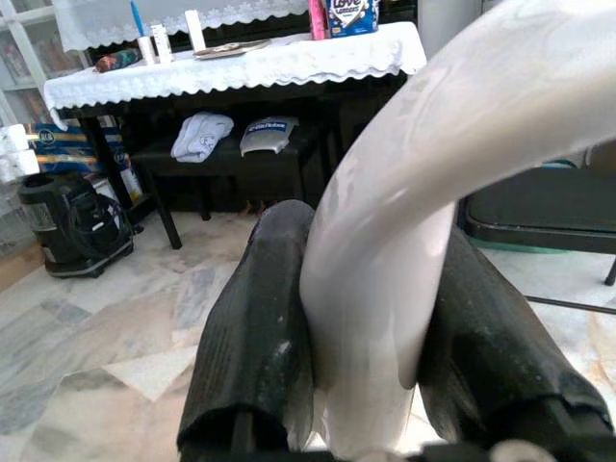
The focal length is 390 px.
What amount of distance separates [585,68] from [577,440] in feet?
0.178

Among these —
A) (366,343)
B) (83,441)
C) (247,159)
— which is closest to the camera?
(366,343)

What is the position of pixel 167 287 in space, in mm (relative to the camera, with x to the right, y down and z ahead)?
(-477, 219, 1341)

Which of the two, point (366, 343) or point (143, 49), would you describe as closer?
point (366, 343)

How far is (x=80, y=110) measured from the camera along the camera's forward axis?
139.2 cm

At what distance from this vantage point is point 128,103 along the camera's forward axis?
1.315 m

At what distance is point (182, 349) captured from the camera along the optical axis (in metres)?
1.078

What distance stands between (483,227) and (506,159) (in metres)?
0.770

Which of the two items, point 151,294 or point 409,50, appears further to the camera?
point 151,294

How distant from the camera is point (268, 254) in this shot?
0.069 m

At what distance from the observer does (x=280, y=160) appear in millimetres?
1147

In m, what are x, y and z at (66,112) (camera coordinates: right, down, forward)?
(-0.872, -0.404, 1.420)

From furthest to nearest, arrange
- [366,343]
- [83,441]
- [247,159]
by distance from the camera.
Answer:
[247,159] > [83,441] > [366,343]

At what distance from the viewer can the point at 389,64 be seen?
1010mm

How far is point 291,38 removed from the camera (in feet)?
3.932

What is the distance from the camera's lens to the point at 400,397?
7.5cm

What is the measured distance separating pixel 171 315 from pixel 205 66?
29.98 inches

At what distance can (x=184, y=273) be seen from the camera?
4.577ft

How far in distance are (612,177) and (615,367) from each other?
0.422 meters

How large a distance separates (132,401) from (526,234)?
969mm

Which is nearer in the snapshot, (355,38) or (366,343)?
(366,343)

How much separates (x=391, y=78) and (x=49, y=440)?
1213mm

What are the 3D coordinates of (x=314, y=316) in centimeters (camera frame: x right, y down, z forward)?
(0.1, 1.5, 6.2)
